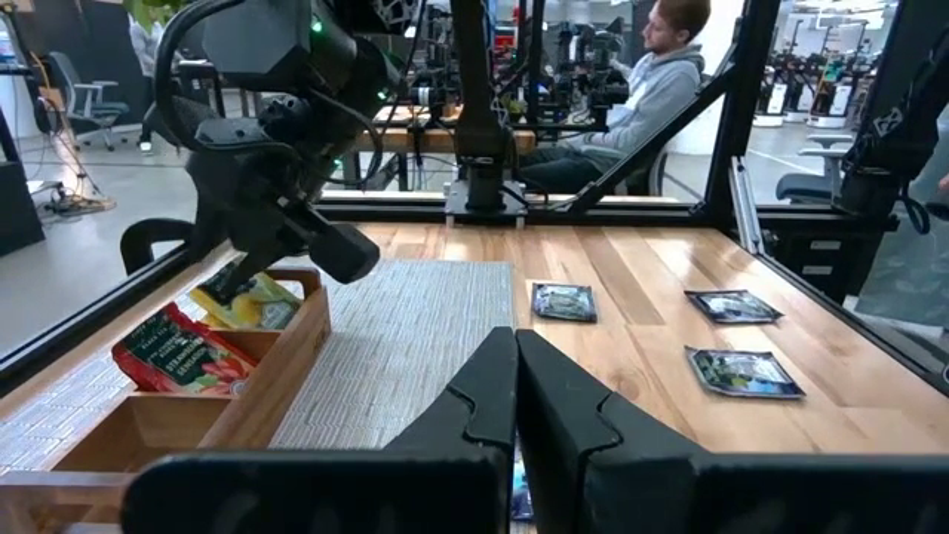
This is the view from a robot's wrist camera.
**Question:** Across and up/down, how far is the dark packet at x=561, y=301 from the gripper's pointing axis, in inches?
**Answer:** right: 3 inches, down: 6 inches

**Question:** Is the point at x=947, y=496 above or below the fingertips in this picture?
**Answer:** below

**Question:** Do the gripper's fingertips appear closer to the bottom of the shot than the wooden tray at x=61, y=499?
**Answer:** no

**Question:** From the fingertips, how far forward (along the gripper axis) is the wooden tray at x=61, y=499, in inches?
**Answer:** 3 inches

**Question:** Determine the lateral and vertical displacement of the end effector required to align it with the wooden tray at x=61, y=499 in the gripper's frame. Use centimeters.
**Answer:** left: 20 centimeters, down: 12 centimeters

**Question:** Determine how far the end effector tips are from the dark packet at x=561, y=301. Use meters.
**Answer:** 0.41 meters

